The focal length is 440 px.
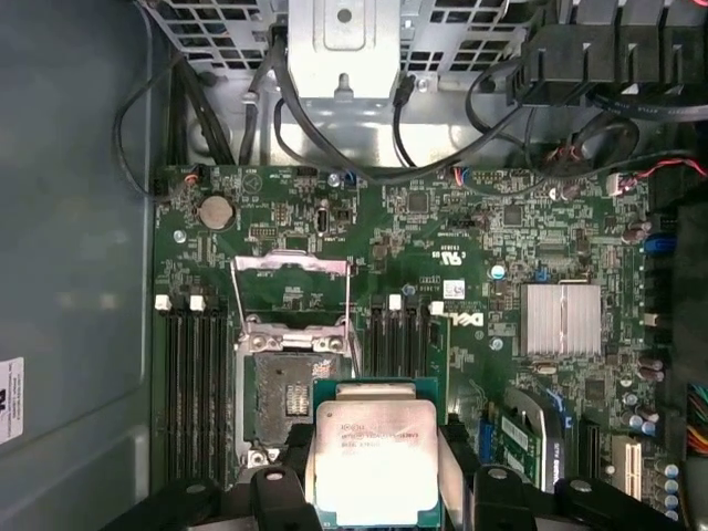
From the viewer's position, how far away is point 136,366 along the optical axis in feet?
0.839

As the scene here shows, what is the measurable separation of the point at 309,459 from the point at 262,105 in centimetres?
23.0

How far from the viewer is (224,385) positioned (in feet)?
0.869

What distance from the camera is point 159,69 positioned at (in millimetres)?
270

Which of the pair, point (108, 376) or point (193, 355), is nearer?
point (108, 376)

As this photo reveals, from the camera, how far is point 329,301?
0.881 feet

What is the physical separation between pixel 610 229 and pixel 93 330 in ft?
0.967

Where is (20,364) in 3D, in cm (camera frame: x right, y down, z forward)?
(-12.6, 3.6, 16.6)

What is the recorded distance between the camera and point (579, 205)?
0.268 metres

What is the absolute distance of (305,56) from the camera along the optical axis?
7.41 inches

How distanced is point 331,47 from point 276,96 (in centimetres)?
10.5

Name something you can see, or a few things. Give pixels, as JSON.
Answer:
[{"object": "cpu cover", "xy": [290, 262]}]

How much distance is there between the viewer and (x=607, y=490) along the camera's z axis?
4.07 inches

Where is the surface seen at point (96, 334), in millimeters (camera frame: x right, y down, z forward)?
(-126, 32, 216)

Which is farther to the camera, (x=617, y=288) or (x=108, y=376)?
(x=617, y=288)

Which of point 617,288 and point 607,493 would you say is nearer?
point 607,493

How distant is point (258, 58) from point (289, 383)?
0.196 m

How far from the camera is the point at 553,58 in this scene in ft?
0.637
